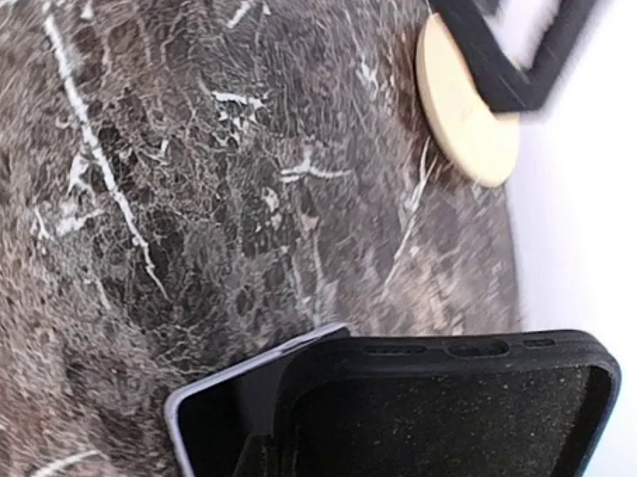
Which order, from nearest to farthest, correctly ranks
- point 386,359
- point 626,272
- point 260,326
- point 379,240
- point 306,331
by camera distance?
1. point 386,359
2. point 260,326
3. point 306,331
4. point 379,240
5. point 626,272

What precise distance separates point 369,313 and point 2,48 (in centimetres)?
31.6

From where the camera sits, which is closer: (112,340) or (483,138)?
(112,340)

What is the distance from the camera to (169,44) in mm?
272

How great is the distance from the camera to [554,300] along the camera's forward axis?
23.10 inches

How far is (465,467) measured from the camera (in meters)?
0.103

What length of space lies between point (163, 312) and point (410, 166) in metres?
0.264

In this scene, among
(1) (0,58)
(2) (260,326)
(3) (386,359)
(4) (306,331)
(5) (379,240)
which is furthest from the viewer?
(5) (379,240)

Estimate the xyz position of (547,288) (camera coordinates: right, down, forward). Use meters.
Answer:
(0.305, 0.069, 0.591)

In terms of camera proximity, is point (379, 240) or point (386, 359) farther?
point (379, 240)

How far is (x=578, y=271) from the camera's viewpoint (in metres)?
0.556

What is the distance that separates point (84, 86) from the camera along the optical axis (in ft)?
0.770

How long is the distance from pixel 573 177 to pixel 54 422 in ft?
1.927

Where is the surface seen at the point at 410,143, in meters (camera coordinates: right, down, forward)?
(0.086, -0.087, 0.435)

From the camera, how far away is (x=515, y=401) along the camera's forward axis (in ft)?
0.316

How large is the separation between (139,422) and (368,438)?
19.3 centimetres

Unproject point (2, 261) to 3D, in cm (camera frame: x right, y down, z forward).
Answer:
(-15.5, 1.4, 20.1)

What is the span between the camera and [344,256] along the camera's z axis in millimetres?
363

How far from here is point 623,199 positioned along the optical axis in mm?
502

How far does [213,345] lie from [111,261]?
0.268 ft

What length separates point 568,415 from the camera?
0.334 ft

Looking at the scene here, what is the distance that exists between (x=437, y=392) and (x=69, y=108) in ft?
0.756
